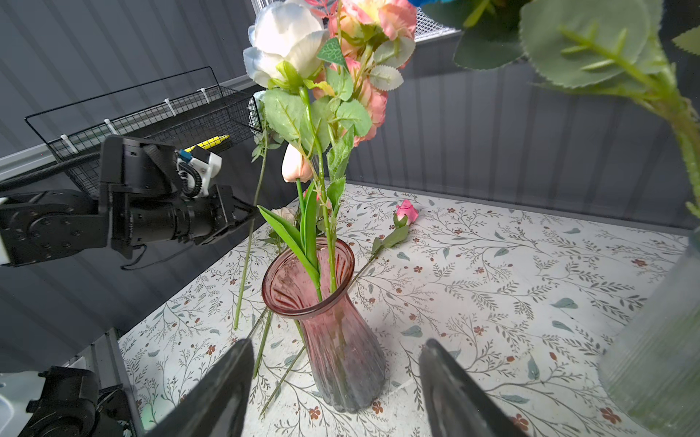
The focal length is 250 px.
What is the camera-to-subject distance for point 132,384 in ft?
1.49

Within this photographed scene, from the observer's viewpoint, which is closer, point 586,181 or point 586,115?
point 586,115

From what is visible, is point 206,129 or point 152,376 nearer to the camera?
point 152,376

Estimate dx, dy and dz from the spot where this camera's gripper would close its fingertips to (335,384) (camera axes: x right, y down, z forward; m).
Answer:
(-0.001, 0.142, 0.200)

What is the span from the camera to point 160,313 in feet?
1.93

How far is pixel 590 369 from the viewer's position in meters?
0.30

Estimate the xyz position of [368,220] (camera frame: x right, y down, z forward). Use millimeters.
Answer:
(83, 20, 653)

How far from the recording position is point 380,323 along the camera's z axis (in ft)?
1.37

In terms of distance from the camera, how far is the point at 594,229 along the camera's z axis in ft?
1.46

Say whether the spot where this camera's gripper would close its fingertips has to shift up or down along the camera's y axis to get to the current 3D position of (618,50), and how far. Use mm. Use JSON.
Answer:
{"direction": "up", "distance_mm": 113}

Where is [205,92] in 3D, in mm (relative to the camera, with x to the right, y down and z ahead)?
(-339, -291, 631)

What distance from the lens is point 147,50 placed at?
1.814 feet

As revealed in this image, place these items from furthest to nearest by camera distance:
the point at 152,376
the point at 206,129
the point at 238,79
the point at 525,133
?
the point at 238,79 → the point at 206,129 → the point at 525,133 → the point at 152,376

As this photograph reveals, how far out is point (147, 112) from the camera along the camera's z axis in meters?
0.56

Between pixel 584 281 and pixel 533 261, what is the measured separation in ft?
0.22

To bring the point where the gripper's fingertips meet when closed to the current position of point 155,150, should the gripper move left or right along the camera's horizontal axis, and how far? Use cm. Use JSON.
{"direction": "left", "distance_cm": 21.2}

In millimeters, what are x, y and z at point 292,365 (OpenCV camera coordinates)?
(-74, 234, 402)

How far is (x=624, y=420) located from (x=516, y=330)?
0.372ft

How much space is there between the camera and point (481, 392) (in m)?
0.07

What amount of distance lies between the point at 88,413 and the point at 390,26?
1.755 feet

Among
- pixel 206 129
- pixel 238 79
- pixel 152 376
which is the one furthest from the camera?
pixel 238 79

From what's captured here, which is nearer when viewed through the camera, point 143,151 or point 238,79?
point 143,151

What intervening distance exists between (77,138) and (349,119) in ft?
1.94

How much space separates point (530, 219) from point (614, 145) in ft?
0.55

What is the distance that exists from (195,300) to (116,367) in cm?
17.2

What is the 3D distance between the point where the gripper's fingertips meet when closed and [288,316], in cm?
13.8

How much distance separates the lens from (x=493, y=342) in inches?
13.77
